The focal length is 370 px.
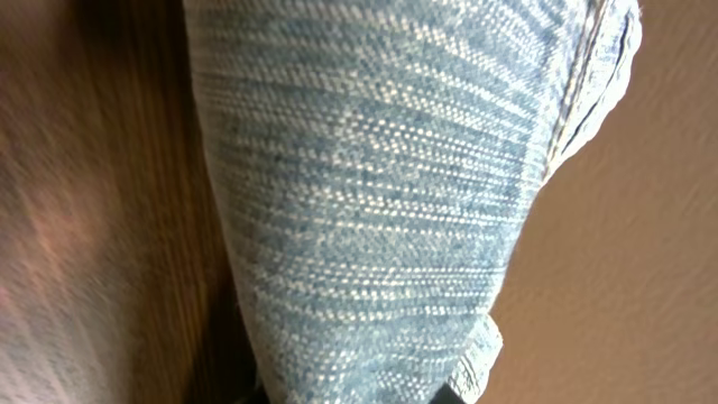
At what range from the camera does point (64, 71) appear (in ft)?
0.26

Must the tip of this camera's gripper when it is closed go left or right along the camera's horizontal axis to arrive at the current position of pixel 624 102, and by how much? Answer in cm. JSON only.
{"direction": "right", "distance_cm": 14.2}

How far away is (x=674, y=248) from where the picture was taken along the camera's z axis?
19.4 centimetres

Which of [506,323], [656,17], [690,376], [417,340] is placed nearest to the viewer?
[417,340]

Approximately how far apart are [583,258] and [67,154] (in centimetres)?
25.4

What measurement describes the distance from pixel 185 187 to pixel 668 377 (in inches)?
10.79

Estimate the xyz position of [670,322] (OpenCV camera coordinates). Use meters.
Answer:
(0.175, 0.067, 0.203)

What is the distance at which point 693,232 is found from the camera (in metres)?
0.19

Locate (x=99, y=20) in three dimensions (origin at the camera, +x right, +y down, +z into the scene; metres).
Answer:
(-0.057, -0.040, 0.079)

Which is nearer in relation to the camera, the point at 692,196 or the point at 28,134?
the point at 28,134

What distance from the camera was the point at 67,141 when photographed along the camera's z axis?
0.08 metres

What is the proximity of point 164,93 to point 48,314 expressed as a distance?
0.07 metres

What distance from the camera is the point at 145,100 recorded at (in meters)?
0.09

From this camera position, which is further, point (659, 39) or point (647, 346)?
point (647, 346)

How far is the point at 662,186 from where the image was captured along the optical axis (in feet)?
0.62

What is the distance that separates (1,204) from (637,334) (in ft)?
0.95

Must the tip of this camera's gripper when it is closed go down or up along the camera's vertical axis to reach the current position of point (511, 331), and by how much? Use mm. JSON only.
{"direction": "down", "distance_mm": 61}

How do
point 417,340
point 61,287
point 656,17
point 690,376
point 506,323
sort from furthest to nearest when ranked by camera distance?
point 506,323 → point 690,376 → point 656,17 → point 61,287 → point 417,340

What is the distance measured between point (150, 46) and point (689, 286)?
0.868 feet

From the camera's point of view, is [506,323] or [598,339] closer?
[598,339]

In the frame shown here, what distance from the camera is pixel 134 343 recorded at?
0.12 meters

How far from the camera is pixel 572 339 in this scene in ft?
0.79

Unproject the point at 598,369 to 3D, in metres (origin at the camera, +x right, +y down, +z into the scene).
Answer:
(0.154, 0.108, 0.233)

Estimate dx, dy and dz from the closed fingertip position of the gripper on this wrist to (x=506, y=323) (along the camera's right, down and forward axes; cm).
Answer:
(10.9, 5.6, 17.4)

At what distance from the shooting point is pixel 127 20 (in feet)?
0.27

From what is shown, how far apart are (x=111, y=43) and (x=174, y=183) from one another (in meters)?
0.04

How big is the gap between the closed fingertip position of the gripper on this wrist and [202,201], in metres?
0.06
